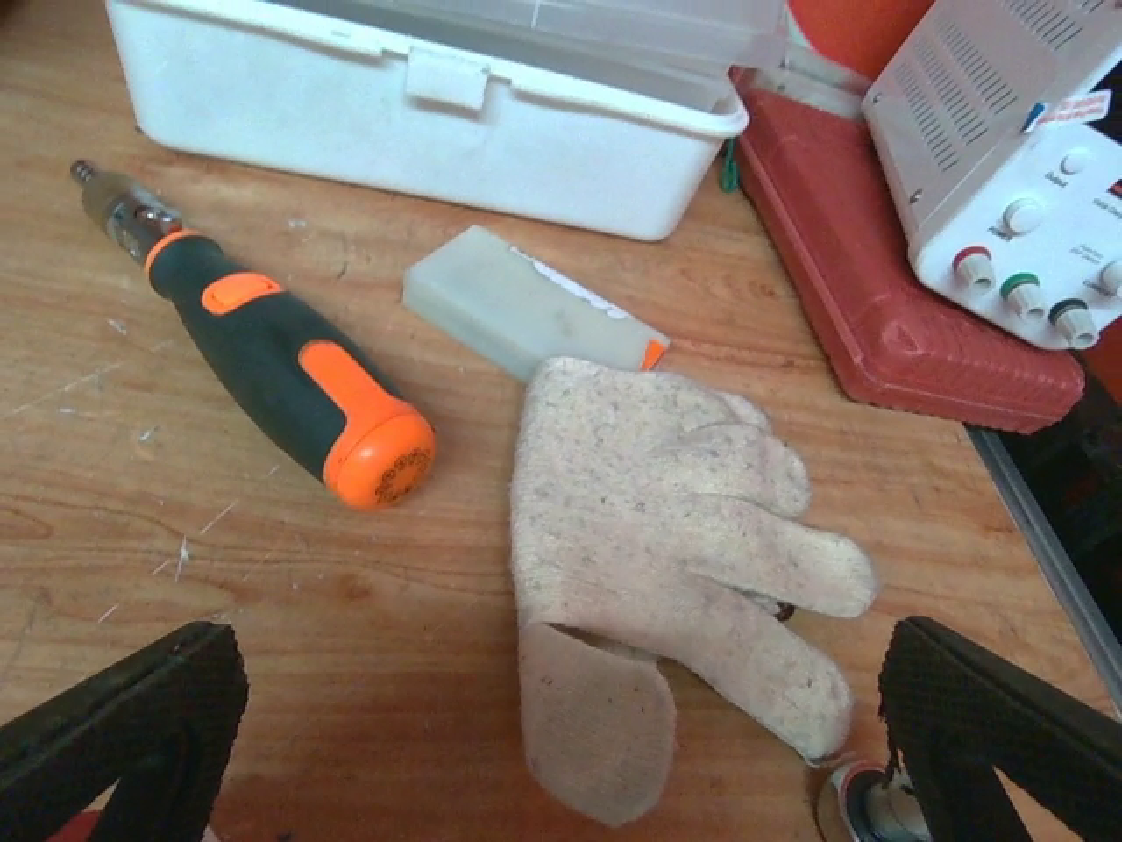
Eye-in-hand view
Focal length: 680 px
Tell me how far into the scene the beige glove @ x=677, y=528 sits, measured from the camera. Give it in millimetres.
210 millimetres
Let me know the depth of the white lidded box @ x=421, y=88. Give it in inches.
10.5 inches
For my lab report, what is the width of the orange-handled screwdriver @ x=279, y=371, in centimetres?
3.2 centimetres
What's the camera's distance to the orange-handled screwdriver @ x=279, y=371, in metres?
0.192 metres
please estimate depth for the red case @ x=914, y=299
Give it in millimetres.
296 millimetres
